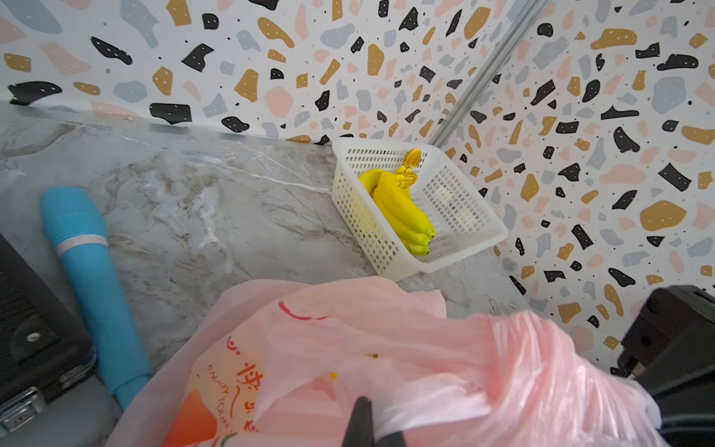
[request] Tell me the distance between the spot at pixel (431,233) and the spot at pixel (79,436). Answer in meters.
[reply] 0.447 m or so.
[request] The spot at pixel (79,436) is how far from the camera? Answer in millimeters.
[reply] Roughly 245 mm.
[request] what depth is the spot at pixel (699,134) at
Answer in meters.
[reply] The camera is 0.522 m from the spot at pixel (699,134).
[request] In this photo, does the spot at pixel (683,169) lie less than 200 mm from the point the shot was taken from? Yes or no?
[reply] No
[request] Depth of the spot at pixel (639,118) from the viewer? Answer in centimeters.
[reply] Maybe 58.4 cm.
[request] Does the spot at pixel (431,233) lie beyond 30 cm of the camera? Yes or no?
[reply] Yes
